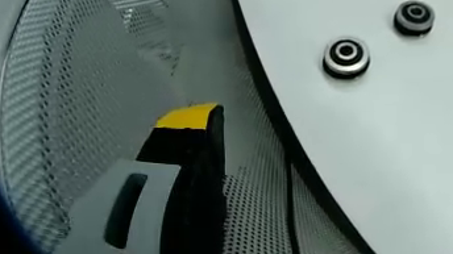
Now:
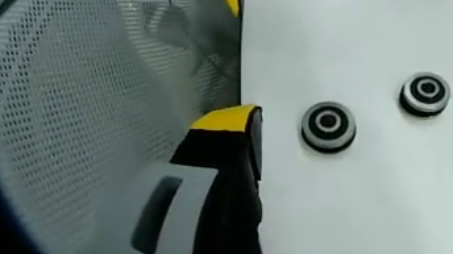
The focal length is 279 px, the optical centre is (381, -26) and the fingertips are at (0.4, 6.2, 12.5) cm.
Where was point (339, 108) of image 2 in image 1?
[352, 40]
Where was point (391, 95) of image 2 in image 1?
[387, 21]
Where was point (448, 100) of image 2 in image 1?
[434, 20]
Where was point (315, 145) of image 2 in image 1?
[338, 73]
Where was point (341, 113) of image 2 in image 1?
[355, 43]
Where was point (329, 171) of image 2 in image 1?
[356, 93]
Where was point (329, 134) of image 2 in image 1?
[350, 61]
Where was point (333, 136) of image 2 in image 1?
[353, 62]
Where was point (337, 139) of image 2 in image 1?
[357, 64]
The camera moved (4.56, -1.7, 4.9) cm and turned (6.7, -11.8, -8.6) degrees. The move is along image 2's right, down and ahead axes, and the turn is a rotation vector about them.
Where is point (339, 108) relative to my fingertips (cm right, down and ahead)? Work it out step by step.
Match in image 1: (352, 40)
Lens distortion: too large to triangulate
Depth ≈ 20.4 cm
Right of the camera ≈ -3.4 cm
Down from the camera ≈ 10.8 cm
Offset = (right, down, depth) - fingertips = (-3.4, 10.8, 20.4) - (0.4, 6.2, 12.5) = (-3.8, 4.6, 7.9) cm
Would closing now pinch that exact spot? no
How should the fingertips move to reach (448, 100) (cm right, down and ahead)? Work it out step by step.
Match in image 1: (434, 20)
Lens distortion: too large to triangulate
Depth ≈ 21.9 cm
Right of the camera ≈ 5.8 cm
Down from the camera ≈ 10.9 cm
Offset = (right, down, depth) - fingertips = (5.8, 10.9, 21.9) - (0.4, 6.2, 12.5) = (5.4, 4.7, 9.4) cm
Would closing now pinch that exact spot? no
